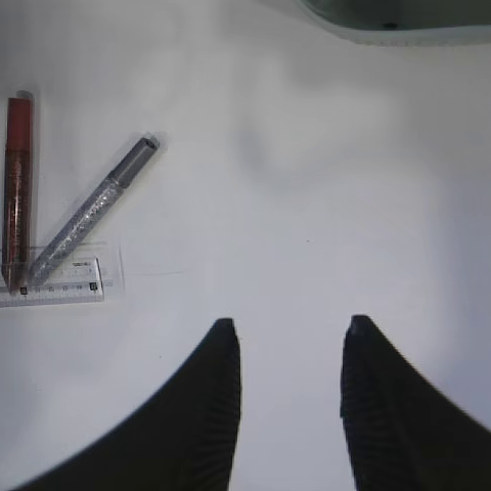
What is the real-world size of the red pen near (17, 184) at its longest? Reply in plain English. End to end, the red pen near (17, 184) spans about 12.4 cm.
